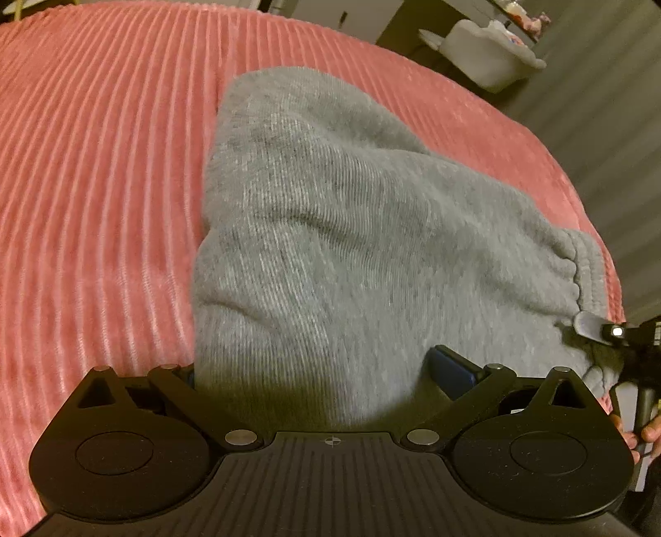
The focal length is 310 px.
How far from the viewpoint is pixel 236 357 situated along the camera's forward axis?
0.10m

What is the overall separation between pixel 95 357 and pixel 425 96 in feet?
1.36

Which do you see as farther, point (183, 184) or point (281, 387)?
point (183, 184)

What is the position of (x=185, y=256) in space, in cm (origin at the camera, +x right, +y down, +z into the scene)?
(-6.9, -0.8, 13.5)

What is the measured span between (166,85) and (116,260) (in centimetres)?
14.5

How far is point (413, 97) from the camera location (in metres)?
0.31

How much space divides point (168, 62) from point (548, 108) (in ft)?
5.46

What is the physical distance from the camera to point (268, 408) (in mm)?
96

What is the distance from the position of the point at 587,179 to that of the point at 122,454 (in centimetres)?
157.6

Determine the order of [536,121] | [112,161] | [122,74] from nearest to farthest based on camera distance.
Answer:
1. [112,161]
2. [122,74]
3. [536,121]

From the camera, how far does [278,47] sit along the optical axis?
251mm

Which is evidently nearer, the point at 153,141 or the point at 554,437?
the point at 554,437

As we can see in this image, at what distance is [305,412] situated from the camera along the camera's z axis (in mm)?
100

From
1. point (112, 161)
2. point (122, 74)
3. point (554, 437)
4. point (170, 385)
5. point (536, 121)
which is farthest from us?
point (536, 121)

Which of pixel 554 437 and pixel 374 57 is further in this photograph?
pixel 374 57

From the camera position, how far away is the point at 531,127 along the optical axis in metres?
1.23

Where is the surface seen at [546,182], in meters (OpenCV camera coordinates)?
(0.371, -0.157, 0.426)

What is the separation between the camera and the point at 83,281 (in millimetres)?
108

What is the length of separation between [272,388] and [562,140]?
5.345 ft

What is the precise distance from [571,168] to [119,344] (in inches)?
63.32

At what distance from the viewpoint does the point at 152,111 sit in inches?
6.31

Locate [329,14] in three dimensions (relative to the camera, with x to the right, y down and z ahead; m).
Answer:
(-0.014, -1.106, 0.976)

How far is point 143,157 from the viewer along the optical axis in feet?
0.48
